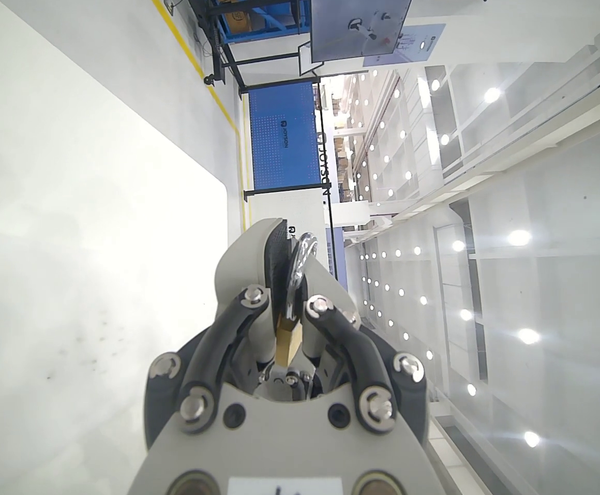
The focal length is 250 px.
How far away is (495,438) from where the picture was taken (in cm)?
523.3

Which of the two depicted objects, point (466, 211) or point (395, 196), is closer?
point (466, 211)

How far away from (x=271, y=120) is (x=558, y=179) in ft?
16.18

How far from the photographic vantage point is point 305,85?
3141 millimetres

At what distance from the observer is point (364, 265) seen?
937.7 cm

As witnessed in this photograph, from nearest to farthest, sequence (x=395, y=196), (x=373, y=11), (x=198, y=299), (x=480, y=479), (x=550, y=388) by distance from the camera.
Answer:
1. (x=198, y=299)
2. (x=373, y=11)
3. (x=550, y=388)
4. (x=480, y=479)
5. (x=395, y=196)

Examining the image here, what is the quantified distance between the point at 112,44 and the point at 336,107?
27.541 feet

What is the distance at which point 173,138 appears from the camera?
1.61 m

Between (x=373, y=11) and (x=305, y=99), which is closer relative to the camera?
(x=373, y=11)

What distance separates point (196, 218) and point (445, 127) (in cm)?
750.7

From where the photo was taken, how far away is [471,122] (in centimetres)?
522.6

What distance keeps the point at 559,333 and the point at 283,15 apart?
242.26 inches

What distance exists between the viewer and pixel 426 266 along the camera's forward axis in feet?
24.73

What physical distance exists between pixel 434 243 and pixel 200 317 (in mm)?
7546

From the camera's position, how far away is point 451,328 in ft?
21.49

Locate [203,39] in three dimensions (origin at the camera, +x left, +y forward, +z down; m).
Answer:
(0.859, 2.062, -1.844)

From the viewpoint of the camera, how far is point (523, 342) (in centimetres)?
467.8

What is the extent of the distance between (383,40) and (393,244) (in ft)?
23.81

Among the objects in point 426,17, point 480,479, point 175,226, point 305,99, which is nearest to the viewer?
point 175,226

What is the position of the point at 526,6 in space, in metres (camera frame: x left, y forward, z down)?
(-2.267, 2.145, -2.394)

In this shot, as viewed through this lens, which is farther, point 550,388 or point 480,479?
point 480,479

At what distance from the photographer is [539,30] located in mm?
2312

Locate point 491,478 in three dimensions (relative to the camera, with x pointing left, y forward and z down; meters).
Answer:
(-4.136, 4.950, 4.987)
